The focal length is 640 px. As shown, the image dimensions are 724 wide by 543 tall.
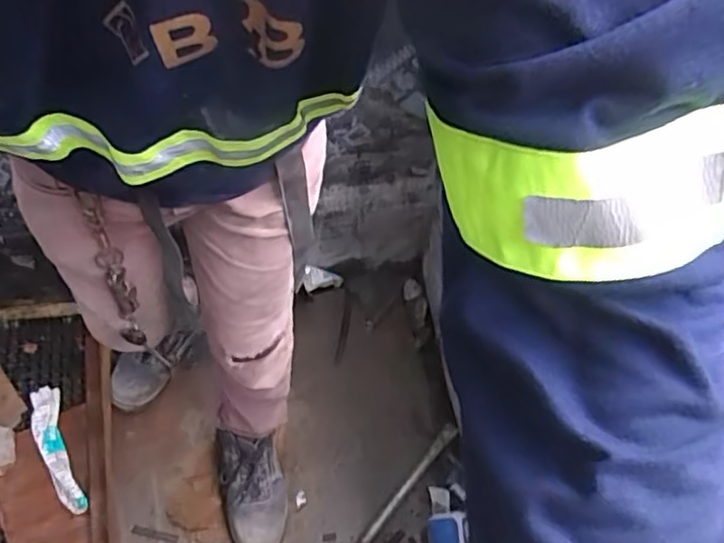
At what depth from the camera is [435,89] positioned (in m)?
0.254

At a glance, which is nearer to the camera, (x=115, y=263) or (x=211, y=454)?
(x=115, y=263)

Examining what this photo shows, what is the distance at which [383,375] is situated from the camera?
1380mm

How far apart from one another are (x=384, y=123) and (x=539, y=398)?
1052 mm

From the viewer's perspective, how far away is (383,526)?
3.881ft

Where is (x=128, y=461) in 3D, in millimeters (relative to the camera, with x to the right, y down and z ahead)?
(-459, 374, 1189)

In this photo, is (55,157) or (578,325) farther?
(55,157)

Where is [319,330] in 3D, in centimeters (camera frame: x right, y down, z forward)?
(-9.7, 13.3, 141.4)

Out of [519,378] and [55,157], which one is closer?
[519,378]

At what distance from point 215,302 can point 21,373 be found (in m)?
0.811

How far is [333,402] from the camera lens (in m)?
1.330

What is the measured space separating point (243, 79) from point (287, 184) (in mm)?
354

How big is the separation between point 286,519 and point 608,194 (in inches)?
43.35

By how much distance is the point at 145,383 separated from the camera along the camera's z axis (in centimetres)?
124.4

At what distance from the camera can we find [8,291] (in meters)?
1.417

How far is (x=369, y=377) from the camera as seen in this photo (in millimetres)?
1375

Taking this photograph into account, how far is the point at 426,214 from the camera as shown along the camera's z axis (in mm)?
1457

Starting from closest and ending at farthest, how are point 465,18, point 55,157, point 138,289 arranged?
1. point 465,18
2. point 55,157
3. point 138,289

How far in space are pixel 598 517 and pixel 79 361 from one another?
52.53 inches

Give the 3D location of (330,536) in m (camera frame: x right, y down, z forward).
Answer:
(-0.060, 0.504, 1.173)

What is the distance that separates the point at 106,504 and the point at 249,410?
0.377m

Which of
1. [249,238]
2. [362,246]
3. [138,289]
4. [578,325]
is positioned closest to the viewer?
[578,325]

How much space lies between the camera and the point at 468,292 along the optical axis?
27.6 centimetres
